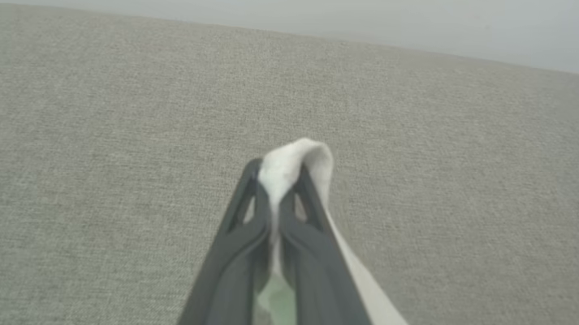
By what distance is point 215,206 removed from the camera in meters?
0.214

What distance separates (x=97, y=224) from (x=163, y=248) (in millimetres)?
36

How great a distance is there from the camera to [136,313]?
17.2cm

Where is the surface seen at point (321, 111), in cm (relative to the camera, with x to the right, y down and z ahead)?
(2.3, -3.7, 28.5)

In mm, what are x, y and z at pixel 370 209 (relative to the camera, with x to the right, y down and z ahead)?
(46, 27, 227)

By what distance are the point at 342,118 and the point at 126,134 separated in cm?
14.4

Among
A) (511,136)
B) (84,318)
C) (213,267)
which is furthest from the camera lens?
(511,136)

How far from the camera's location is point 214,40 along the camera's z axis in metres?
0.350

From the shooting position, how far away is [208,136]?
0.825ft

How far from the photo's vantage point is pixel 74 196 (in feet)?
0.682

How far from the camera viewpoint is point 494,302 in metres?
0.197

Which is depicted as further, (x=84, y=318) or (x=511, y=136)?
(x=511, y=136)

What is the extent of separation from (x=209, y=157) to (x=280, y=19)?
36.4 cm

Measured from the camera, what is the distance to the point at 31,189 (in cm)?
20.7

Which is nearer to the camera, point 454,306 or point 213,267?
point 213,267

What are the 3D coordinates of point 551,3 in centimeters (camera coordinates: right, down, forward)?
(37.0, -22.5, 53.2)

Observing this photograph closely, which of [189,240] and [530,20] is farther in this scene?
[530,20]

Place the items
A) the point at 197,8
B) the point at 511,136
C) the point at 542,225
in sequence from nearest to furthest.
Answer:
the point at 542,225 → the point at 511,136 → the point at 197,8

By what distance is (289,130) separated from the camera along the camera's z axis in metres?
0.265

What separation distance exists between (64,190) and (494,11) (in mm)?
572

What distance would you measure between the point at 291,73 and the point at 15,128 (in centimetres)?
19.5

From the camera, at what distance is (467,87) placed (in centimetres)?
35.0

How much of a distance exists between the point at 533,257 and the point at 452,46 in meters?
0.436
